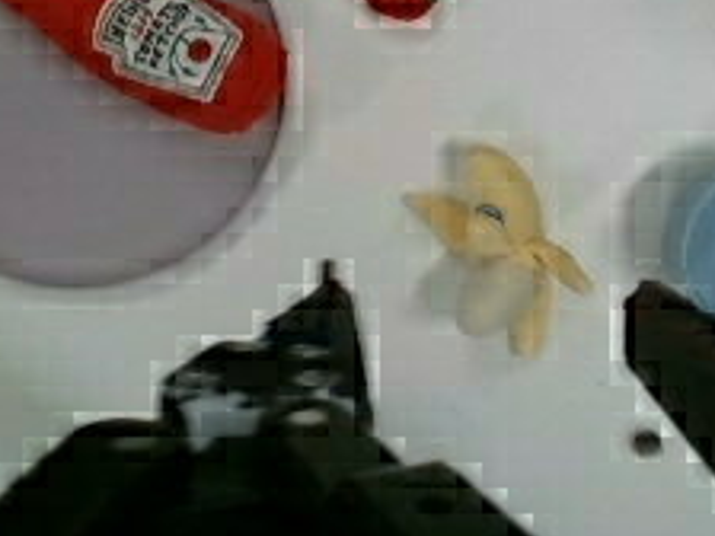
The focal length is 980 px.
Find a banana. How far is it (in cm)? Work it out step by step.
Pixel: (496, 244)
Opposite edges: (447, 171), (544, 336)
Span in pixels = √((544 − 447)² + (336 − 171)²) = 191 px
Real span ≈ 11.3 cm
Depth = focal length × real span / span in pixels = 980 × 11.3 / 191 = 58.0 cm
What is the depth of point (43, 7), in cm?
53.7
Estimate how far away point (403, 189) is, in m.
0.578
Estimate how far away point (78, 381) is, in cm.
57.4
